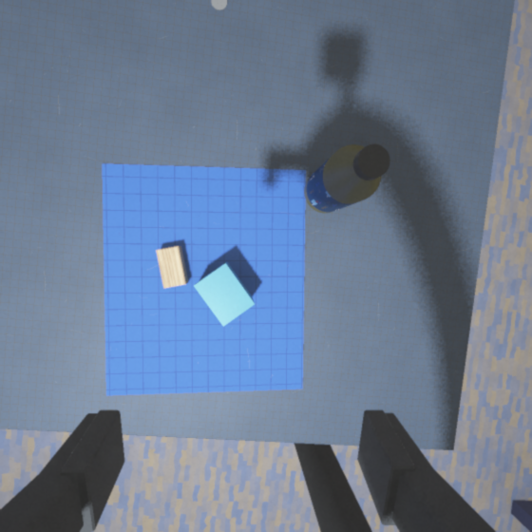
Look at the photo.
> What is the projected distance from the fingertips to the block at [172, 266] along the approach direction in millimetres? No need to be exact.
about 316 millimetres
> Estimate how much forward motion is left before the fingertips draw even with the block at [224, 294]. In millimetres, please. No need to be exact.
about 281 millimetres
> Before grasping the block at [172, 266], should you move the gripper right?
no
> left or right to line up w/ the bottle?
right
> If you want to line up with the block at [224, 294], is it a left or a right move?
left
